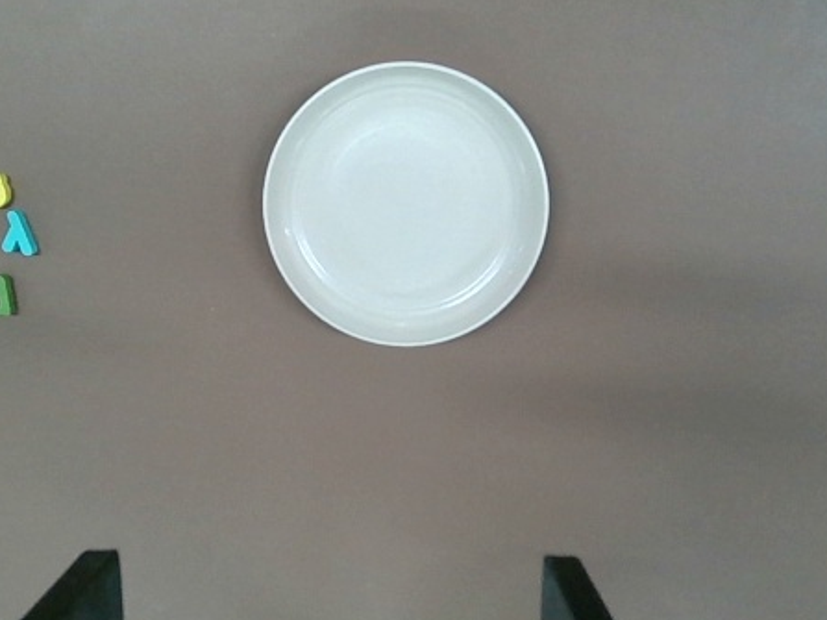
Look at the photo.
> How far back from the lens is the beige plate at (407, 204)? Reply in plain English.
Roughly 518 mm from the viewpoint.
> side-to-side offset of the beige plate at (407, 204) from fingertips
Reply in plain English.
About 30 mm to the right.
